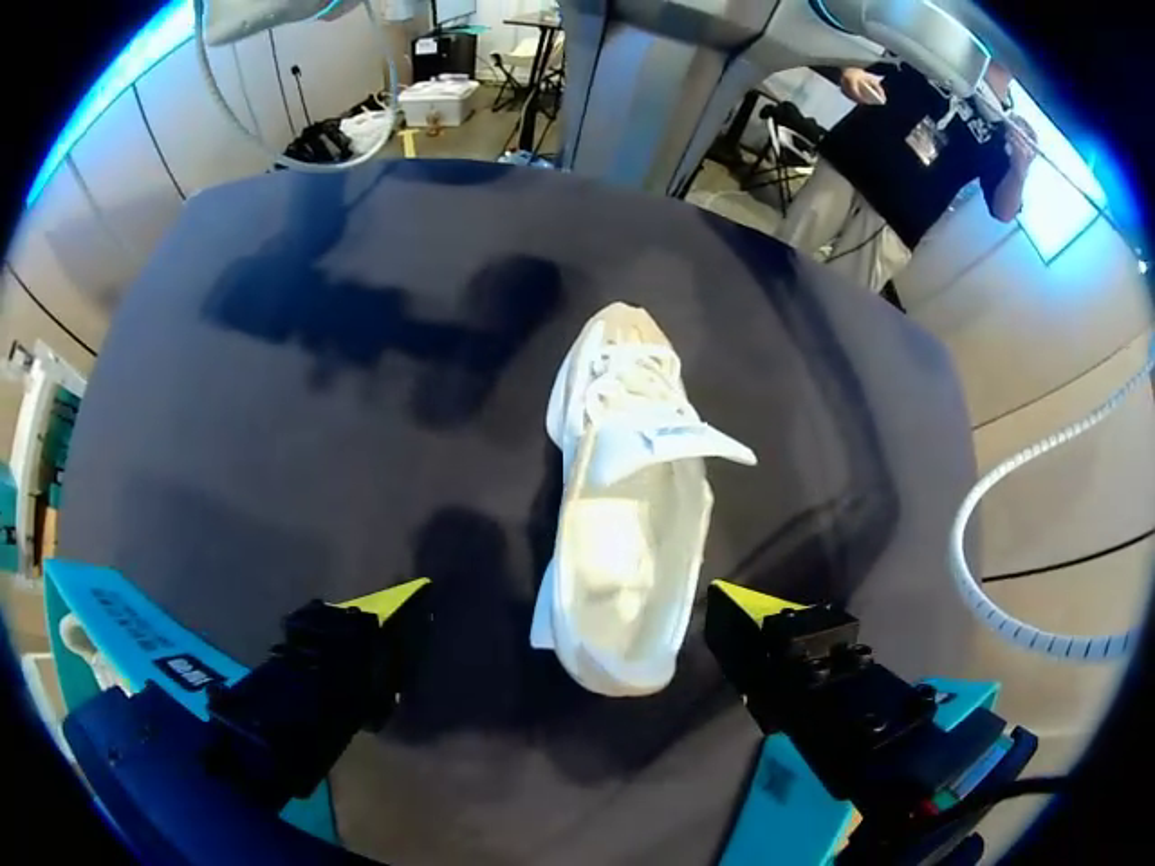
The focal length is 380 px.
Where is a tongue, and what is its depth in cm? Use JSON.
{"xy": [623, 450], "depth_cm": 16.6}
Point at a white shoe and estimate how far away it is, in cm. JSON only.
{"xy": [616, 596], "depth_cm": 24.8}
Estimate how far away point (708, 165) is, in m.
1.775
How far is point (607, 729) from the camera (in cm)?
24.6
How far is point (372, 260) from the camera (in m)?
0.336
